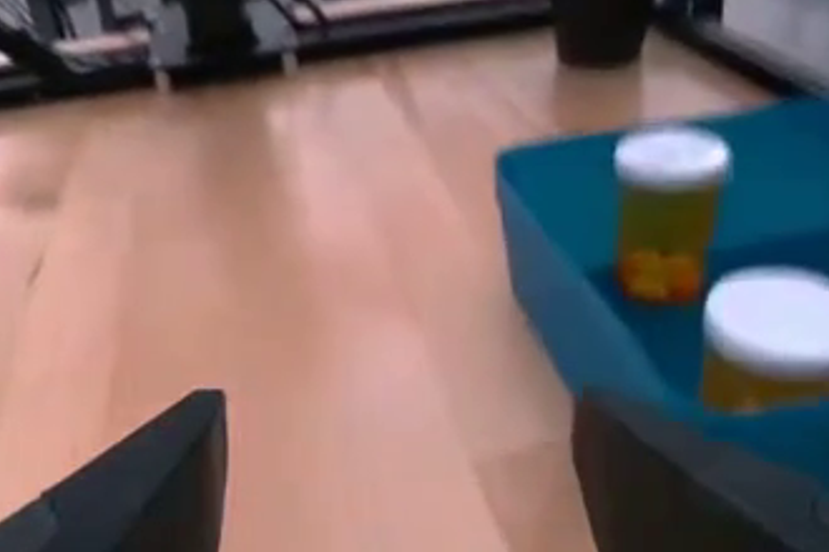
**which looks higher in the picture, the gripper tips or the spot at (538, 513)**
The gripper tips.

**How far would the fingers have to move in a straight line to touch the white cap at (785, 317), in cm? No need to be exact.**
17 centimeters.

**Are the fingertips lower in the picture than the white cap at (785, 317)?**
Yes.

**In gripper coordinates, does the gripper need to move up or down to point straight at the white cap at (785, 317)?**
Down.

